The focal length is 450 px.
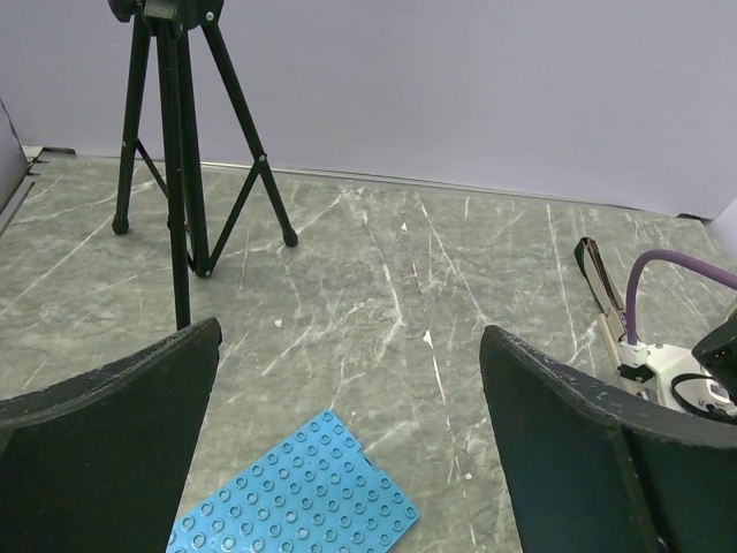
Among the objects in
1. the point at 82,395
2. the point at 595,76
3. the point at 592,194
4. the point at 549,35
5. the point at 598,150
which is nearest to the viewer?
the point at 82,395

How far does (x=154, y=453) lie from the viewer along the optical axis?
0.105 m

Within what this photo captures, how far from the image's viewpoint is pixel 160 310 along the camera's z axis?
19.61 inches

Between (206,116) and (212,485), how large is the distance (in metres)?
0.503

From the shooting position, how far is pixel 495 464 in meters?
0.452

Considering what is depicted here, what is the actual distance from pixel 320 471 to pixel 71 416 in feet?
1.163

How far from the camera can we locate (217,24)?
0.346 m

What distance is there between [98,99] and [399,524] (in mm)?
636

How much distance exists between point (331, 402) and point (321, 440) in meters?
0.052

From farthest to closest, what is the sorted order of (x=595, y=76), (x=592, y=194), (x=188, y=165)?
(x=592, y=194), (x=595, y=76), (x=188, y=165)

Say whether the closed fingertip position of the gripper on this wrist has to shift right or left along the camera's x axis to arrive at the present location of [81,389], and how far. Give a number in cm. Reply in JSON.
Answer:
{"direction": "left", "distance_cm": 5.1}

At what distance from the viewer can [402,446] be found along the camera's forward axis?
447mm

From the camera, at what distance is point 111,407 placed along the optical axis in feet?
0.287

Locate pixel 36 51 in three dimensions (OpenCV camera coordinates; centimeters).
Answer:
(-41.0, -28.3, 55.3)

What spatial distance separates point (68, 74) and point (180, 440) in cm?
64.4

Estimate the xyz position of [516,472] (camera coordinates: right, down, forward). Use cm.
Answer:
(3.7, 4.8, 11.2)

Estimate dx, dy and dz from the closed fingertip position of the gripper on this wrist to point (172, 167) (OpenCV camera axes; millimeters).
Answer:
(-149, -107, 208)

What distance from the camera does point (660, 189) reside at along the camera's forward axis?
2.668 ft

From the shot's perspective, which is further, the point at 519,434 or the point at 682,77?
the point at 682,77

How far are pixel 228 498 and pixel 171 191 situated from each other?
25.6 cm

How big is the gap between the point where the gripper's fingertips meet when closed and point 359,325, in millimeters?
388

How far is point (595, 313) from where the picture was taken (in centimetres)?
62.5

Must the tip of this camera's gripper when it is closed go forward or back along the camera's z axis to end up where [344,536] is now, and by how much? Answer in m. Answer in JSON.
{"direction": "forward", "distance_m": 0.219}

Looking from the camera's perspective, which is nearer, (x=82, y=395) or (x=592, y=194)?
(x=82, y=395)

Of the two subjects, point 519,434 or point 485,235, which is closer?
point 519,434

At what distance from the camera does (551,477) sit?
0.091 metres

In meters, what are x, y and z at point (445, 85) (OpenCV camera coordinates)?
(0.112, -0.277, 0.643)
